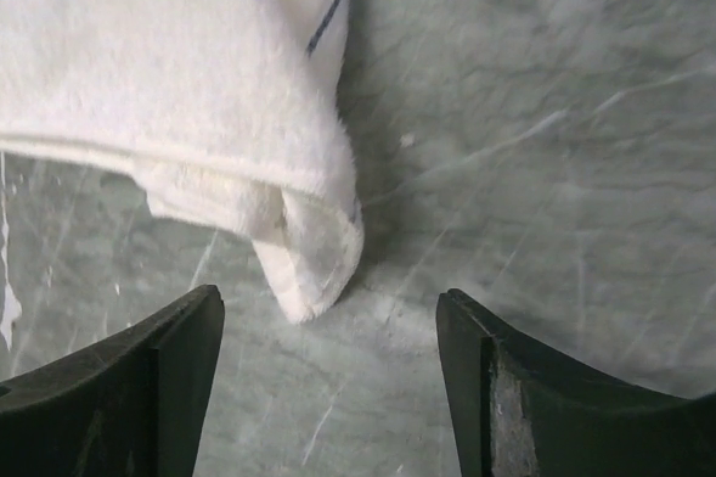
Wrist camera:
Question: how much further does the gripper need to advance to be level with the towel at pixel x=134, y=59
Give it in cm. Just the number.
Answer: 9

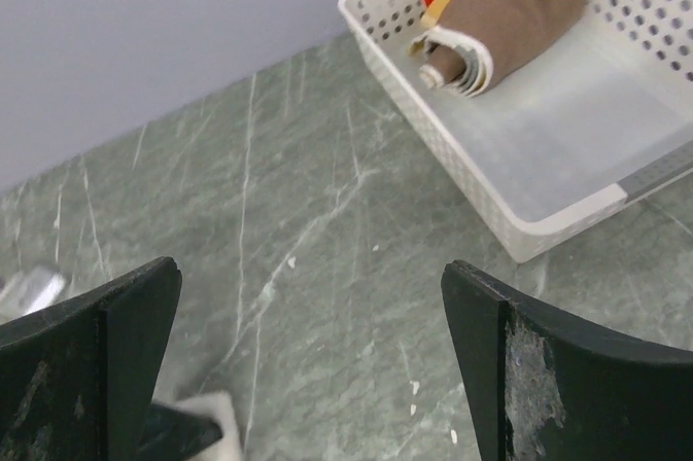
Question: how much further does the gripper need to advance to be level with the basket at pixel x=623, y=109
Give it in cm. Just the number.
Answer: 22

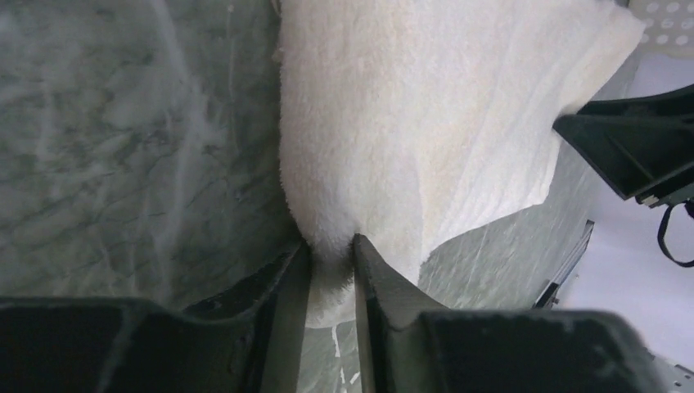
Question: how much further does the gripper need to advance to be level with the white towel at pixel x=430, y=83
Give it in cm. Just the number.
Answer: 6

